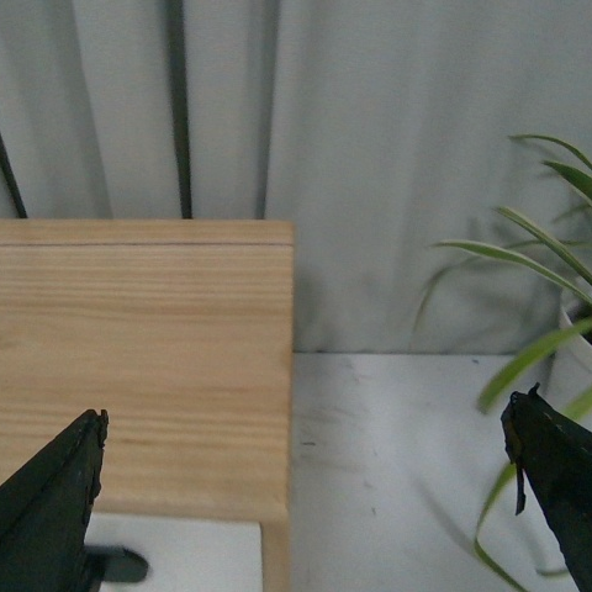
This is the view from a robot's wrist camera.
offset from gripper axis to the handle at <114, 566>: 6.6cm to the left / 14.3cm down
approach-axis distance from the gripper tips to the handle at <114, 566>: 5.4cm
